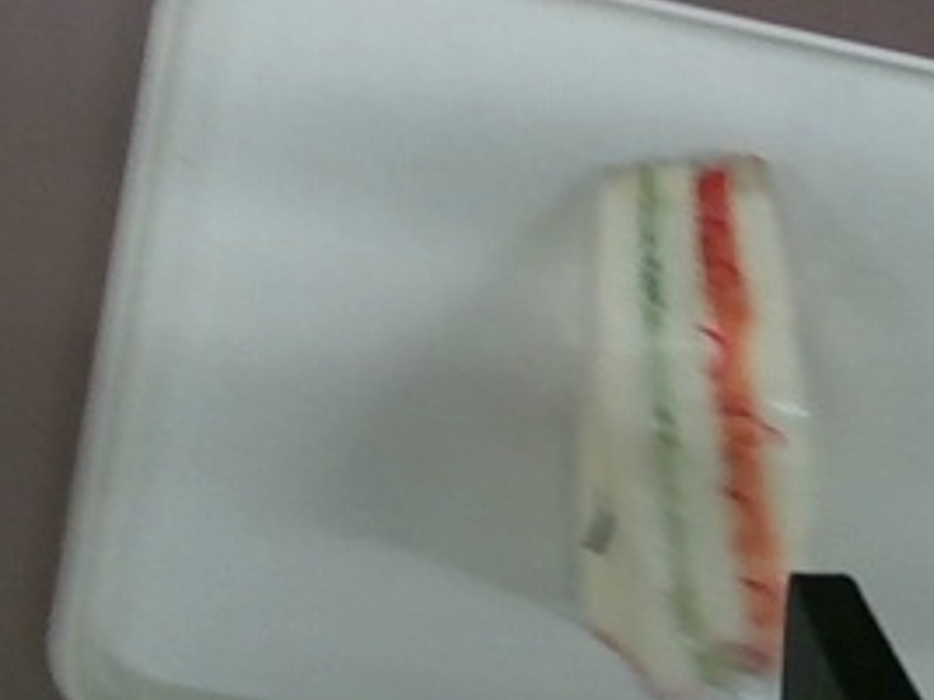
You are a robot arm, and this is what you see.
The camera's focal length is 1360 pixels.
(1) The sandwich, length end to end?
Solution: 14.6 cm
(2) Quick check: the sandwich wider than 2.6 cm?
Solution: yes
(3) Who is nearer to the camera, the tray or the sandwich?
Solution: the sandwich
